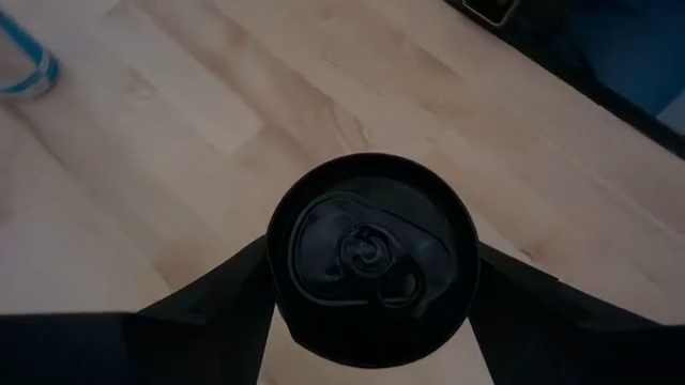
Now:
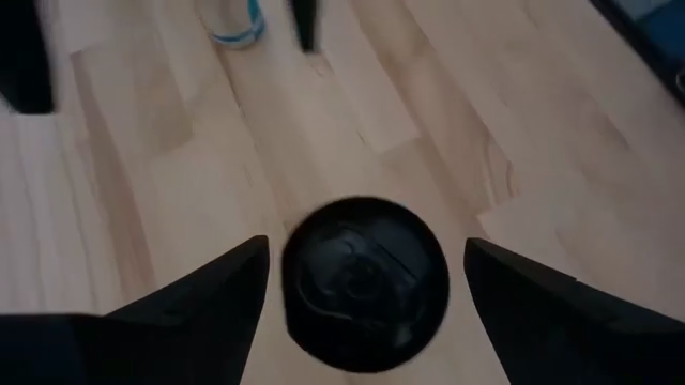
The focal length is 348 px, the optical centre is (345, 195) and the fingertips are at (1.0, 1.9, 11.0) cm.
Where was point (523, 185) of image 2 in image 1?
[378, 136]
